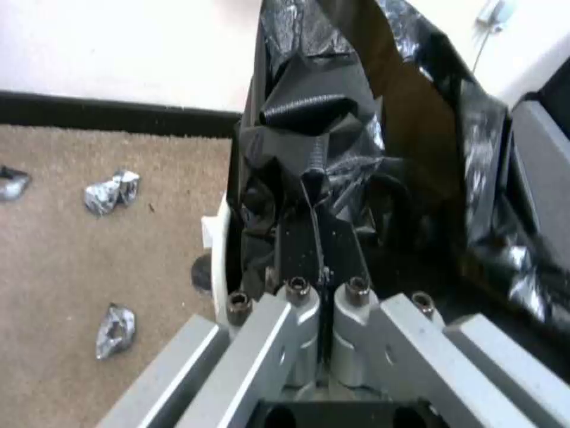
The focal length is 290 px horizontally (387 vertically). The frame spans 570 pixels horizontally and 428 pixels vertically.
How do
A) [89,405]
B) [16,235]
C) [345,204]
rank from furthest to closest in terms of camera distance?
[16,235] > [89,405] > [345,204]

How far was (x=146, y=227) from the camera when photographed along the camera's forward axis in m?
0.52

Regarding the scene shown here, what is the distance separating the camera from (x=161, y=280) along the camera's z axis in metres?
0.49

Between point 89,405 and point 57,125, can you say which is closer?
point 89,405

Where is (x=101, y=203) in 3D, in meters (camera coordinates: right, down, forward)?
(-0.326, -0.018, 0.509)

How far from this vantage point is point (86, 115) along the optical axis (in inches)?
21.70

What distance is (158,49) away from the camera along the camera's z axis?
0.51m

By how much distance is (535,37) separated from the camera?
0.68 m

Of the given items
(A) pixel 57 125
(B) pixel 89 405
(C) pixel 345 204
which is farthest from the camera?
(A) pixel 57 125

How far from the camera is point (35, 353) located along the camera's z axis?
0.39 meters

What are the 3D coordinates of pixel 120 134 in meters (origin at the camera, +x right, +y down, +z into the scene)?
(-0.337, -0.127, 0.587)

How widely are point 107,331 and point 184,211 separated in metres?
0.20

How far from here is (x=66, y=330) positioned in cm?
41.5

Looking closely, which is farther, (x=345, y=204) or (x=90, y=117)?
(x=90, y=117)

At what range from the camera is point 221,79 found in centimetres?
57.8

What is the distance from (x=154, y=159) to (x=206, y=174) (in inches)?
4.16

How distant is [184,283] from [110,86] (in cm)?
31.1

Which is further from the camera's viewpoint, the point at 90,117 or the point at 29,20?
the point at 90,117

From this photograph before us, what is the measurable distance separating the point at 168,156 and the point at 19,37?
10.19 inches

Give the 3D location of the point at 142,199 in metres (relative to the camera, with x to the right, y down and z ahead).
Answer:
(-0.267, -0.024, 0.540)

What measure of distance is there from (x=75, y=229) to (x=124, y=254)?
8.5 centimetres

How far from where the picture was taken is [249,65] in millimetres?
569

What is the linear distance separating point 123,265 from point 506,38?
2.871 ft
